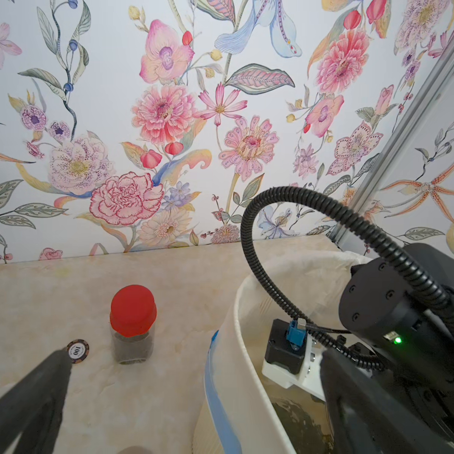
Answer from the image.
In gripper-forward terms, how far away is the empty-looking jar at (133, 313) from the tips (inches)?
~8.6 in.

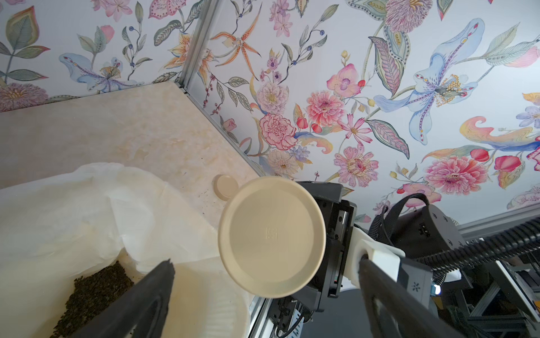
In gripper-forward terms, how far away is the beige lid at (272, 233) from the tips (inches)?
~1.5 in.

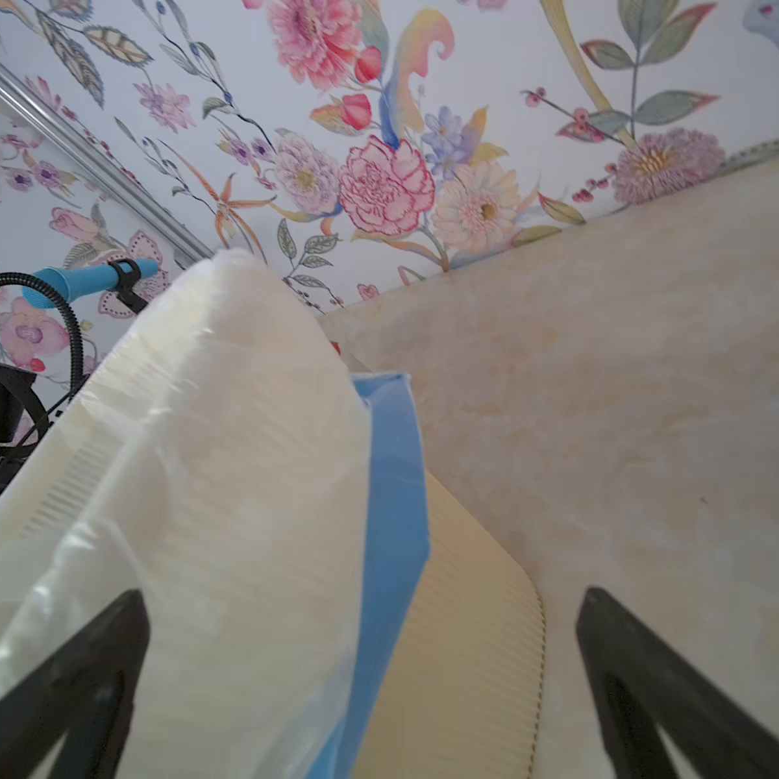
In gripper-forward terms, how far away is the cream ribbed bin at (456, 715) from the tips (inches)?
~2.4 in.

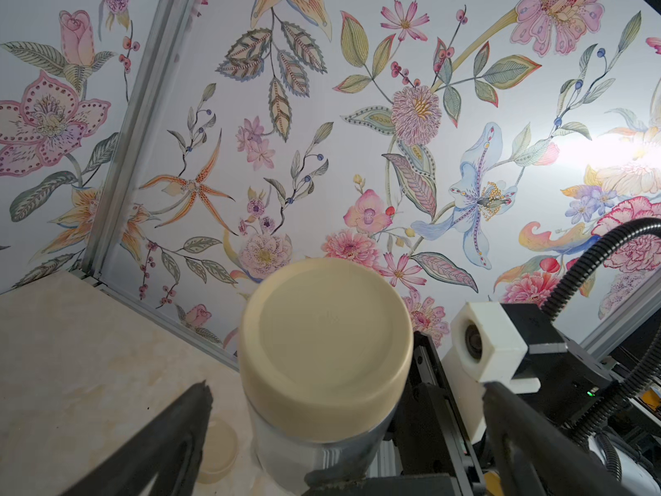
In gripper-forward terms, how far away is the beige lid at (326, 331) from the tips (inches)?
~1.2 in.

